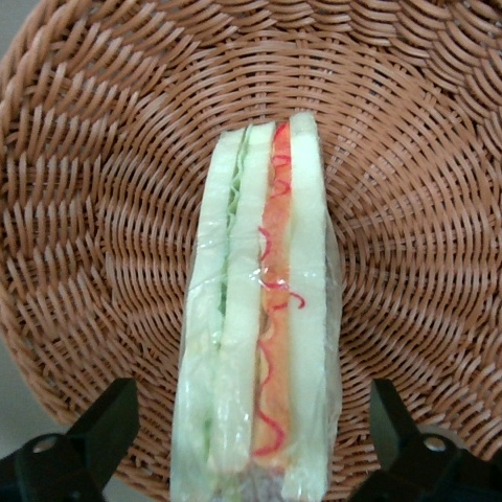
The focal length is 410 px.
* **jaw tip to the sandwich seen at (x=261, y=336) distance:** 1.6 in
